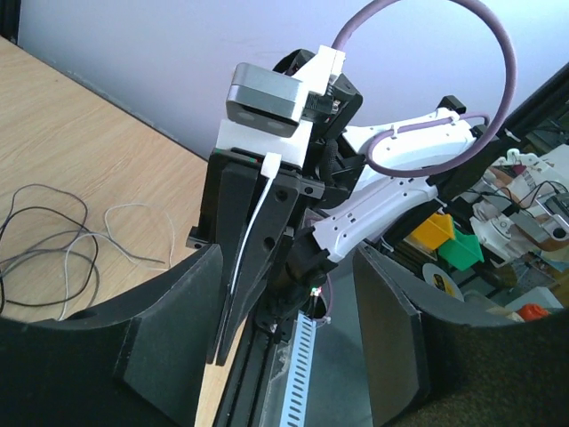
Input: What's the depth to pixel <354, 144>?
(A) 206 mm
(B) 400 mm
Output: B
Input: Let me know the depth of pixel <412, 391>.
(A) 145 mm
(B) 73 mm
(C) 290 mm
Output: B
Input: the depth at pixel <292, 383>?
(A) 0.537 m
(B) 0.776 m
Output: A
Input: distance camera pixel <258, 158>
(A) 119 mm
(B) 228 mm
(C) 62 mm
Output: B
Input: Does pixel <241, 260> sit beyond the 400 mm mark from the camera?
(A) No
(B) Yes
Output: A
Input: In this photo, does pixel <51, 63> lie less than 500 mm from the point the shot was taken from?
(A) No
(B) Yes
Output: A
